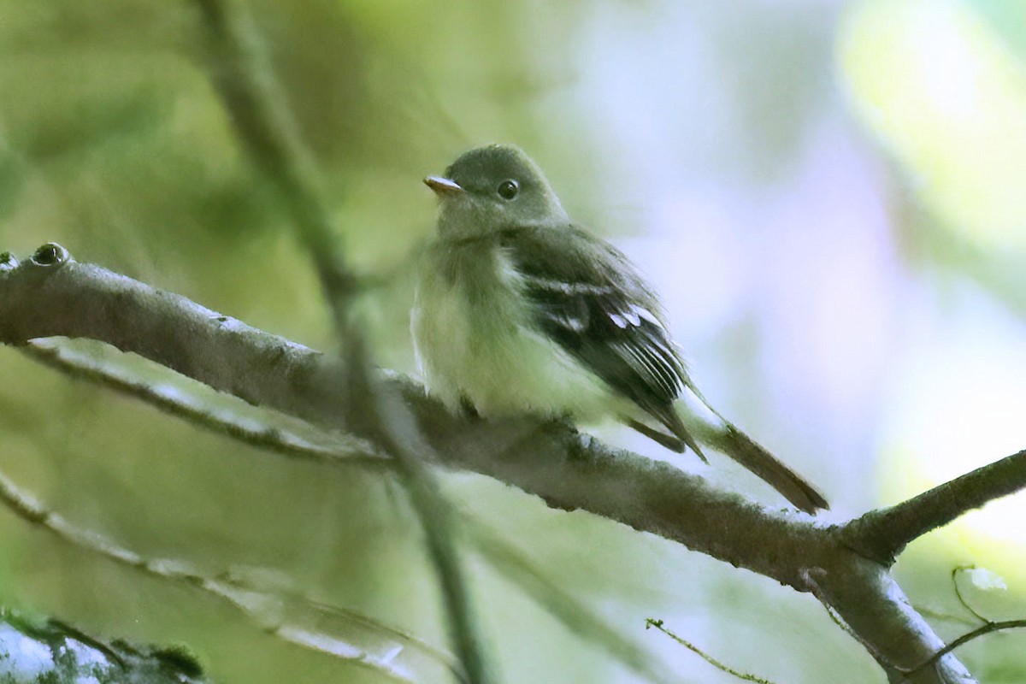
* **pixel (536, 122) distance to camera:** 34.5 cm
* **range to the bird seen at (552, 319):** 34.6 cm
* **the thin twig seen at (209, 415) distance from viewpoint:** 32.7 cm
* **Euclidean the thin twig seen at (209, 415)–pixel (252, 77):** 8.2 cm
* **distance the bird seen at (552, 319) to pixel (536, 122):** 4.9 cm
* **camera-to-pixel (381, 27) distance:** 34.5 cm
